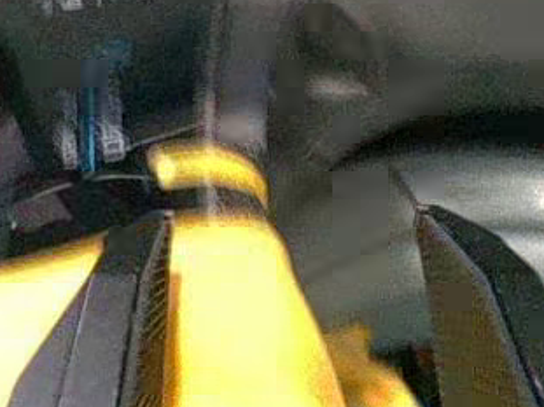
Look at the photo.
Need the camera-distance difference: the spot at pixel (394,166) minus the spot at pixel (252,9).
8.1 cm.
Need the camera-distance difference: the spot at pixel (394,103) minus the spot at pixel (310,402).
15.3 cm.
Need the camera-distance difference: the spot at pixel (345,16) minus the spot at pixel (219,374).
12.3 cm.
Taking depth into account, what's the distance between the spot at pixel (394,103) and the spot at pixel (310,402)?
17.3 cm.
How much distance separates the camera from the spot at pixel (149,303)?
8.6 cm.
Find the distance between the spot at pixel (394,166) and the spot at pixel (149,303).
21.6 cm.
Could you tell me how far apart the spot at pixel (252,9) and the spot at pixel (345,16) really are?
3.9 cm.
